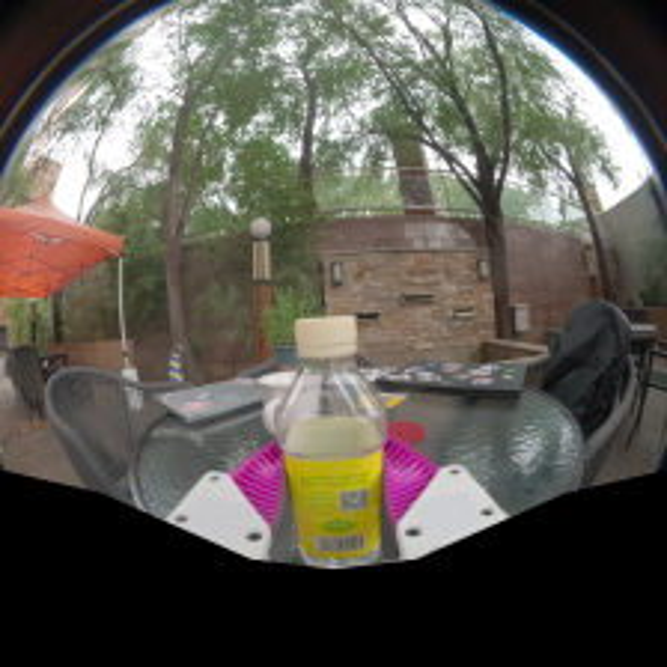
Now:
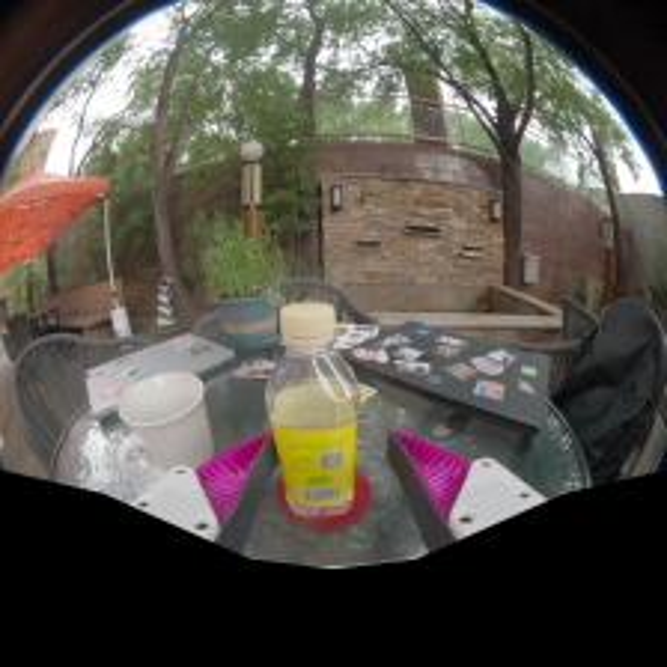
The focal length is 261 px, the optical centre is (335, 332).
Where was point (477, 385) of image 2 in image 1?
[474, 380]
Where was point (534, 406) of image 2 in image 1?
[515, 383]
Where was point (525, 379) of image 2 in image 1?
[507, 374]
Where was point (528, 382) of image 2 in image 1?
[509, 375]
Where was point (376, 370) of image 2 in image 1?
[403, 383]
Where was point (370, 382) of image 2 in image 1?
[399, 390]
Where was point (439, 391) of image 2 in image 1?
[449, 386]
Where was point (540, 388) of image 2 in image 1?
[519, 376]
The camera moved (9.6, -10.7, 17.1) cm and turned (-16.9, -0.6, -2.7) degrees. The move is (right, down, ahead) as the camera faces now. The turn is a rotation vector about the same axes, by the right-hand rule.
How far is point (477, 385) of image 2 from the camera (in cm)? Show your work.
Same point in image 1: (474, 380)
Lens distortion: too large to triangulate
Depth by eye ≈ 33.0 cm
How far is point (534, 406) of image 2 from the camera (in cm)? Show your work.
Same point in image 1: (515, 383)
Lens distortion: too large to triangulate
Depth by eye ≈ 26.1 cm
